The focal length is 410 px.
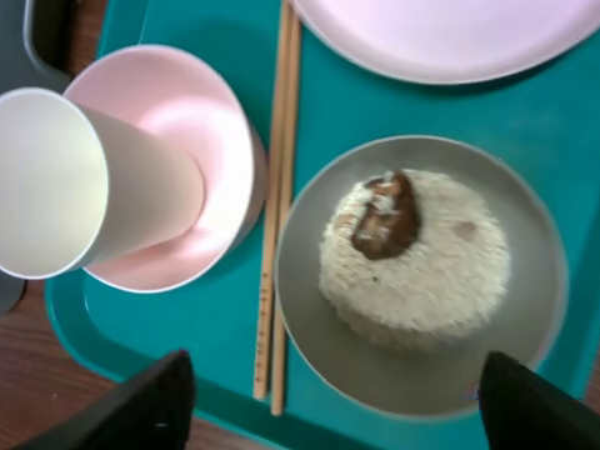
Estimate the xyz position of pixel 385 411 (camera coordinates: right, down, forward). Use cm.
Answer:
(3.7, 8.1, 17.3)

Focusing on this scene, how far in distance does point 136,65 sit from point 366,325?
17.4 cm

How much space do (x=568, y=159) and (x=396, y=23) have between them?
4.35 inches

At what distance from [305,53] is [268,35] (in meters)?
0.025

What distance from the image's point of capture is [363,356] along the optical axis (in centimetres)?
19.9

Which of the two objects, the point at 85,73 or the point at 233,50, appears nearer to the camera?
the point at 85,73

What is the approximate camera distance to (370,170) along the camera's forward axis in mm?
196

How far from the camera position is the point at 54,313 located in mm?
260

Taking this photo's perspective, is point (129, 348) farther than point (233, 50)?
Yes

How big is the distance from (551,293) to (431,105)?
0.109 metres

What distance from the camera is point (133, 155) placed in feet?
0.574

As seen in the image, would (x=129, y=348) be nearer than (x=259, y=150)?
No

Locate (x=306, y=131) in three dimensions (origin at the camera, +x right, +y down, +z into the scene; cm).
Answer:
(0.4, -5.2, 22.7)

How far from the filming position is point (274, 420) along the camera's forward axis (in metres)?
0.231

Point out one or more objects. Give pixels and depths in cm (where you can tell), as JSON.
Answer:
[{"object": "white cup", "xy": [64, 181]}, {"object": "chopsticks", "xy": [276, 225]}, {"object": "white plate", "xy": [464, 30], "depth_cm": 19.3}, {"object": "pink bowl", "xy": [209, 125], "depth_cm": 23.4}, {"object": "grey-green bowl", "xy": [526, 338], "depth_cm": 16.6}]

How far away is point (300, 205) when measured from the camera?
0.626 feet

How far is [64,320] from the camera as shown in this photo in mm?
263

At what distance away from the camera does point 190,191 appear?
0.223 meters
